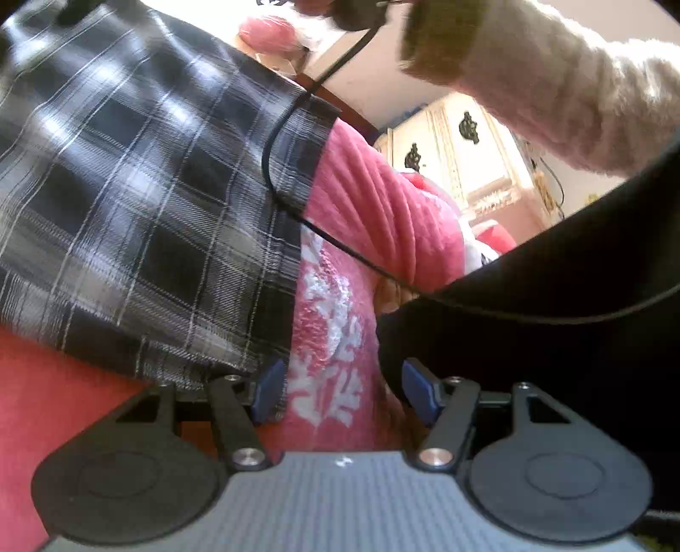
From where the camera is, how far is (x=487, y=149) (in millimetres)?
586

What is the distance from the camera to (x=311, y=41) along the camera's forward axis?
94.6 cm

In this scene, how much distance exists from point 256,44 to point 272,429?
52.64 inches

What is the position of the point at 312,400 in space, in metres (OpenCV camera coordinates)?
(-0.016, 0.064, 0.179)

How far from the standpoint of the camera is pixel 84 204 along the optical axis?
9.9cm

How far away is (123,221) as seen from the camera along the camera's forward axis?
0.114 metres

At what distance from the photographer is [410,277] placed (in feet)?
0.943

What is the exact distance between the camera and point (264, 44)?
0.934 meters

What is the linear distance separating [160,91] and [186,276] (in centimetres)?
10.7

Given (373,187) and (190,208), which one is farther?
(373,187)

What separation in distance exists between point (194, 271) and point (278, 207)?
0.069 m

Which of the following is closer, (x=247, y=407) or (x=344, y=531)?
(x=344, y=531)

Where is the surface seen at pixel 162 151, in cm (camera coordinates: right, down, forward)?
(-9.0, -7.1, 13.1)

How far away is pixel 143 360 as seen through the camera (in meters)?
0.114

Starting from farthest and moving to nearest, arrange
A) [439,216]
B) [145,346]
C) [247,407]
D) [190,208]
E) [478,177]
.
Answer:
[478,177]
[439,216]
[190,208]
[145,346]
[247,407]

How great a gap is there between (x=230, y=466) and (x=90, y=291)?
9.6 centimetres

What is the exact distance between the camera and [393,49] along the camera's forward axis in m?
0.838
